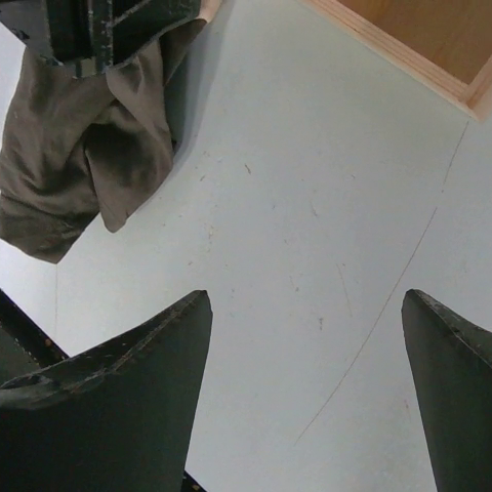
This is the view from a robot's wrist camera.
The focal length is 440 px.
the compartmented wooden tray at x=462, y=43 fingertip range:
16 cm
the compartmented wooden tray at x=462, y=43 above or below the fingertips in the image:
above
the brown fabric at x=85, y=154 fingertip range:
24 cm
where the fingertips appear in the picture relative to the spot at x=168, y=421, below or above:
above
